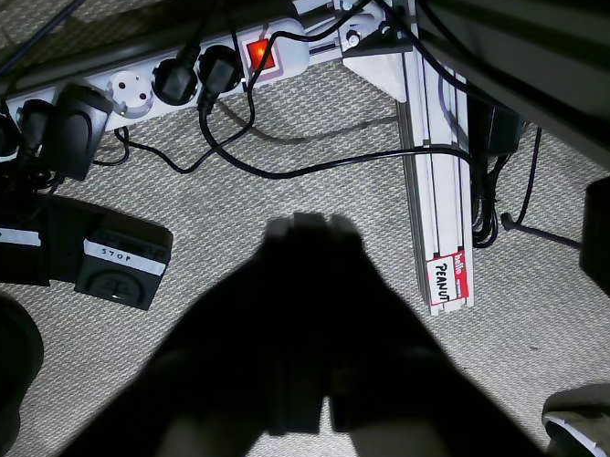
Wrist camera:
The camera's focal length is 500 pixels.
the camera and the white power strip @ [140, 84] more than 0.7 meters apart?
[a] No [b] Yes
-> [a]
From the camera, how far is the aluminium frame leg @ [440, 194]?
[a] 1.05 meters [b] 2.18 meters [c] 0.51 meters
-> [c]
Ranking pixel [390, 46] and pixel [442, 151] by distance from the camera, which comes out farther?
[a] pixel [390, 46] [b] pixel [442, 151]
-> [b]
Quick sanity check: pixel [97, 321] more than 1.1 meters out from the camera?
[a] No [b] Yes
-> [a]
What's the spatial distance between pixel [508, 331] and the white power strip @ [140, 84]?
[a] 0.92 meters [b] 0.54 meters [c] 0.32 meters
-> [b]
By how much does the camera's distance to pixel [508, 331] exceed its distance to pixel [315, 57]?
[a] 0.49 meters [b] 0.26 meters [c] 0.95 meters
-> [b]
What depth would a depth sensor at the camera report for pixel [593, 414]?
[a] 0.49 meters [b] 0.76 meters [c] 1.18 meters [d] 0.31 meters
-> [b]
